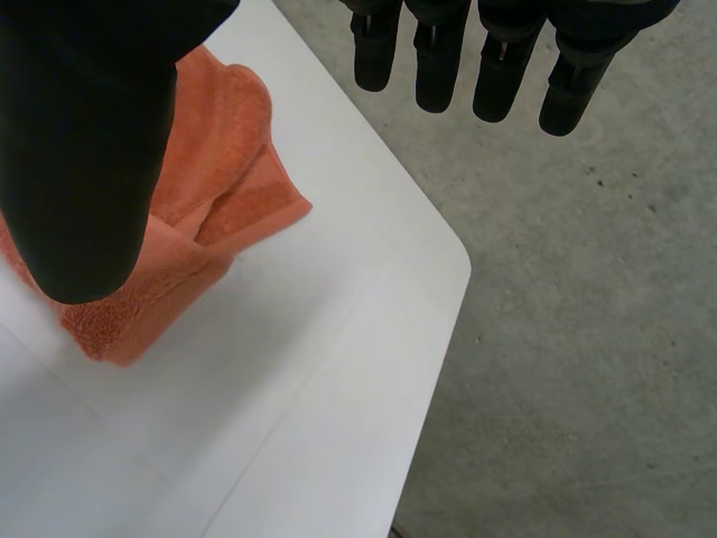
Query: Measure the straight-line distance from the point at (666, 29) to the point at (482, 146). (in centimeters) Number only.
Result: 23.6
Query: Give me the range from the camera to the point at (193, 299). (in centimeters) Number only.
Result: 31.0
Query: What distance is the point at (686, 344) from the camera at in centimeters? Number only.
Result: 65.5
Query: Between the point at (227, 332) and the point at (331, 142), how far is it in centimeters? Number only.
Result: 31.5
Query: Depth reading at the point at (433, 461) in centimeters? Number only.
Result: 101.5
Query: From the camera, how far is the point at (482, 146) in centimeters? Number only.
Result: 62.7
Query: Is the point at (331, 142) or is the point at (227, 332) the farther one from the camera?
Result: point at (331, 142)
Query: Compute the norm of the vector from the point at (193, 299) to the point at (686, 344). (in centimeters) Number only.
Result: 70.8
